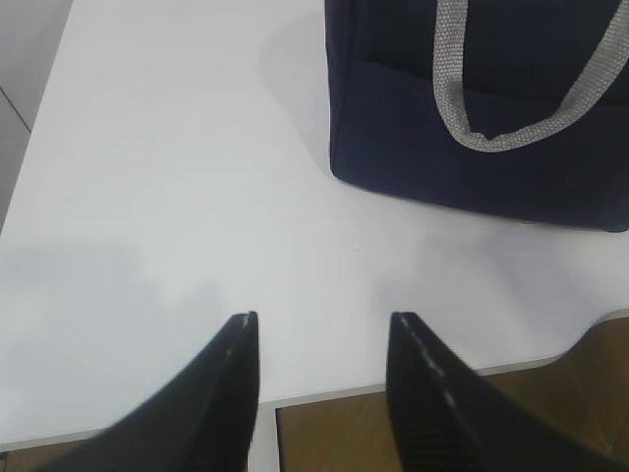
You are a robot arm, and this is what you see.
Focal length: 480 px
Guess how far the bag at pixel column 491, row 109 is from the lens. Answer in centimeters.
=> around 22.7 cm
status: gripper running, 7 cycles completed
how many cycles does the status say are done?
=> 7 cycles
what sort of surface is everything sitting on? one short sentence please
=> it's a smooth, plain white tabletop.
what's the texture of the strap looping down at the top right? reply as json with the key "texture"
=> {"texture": "woven"}
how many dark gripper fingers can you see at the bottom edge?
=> two fingers
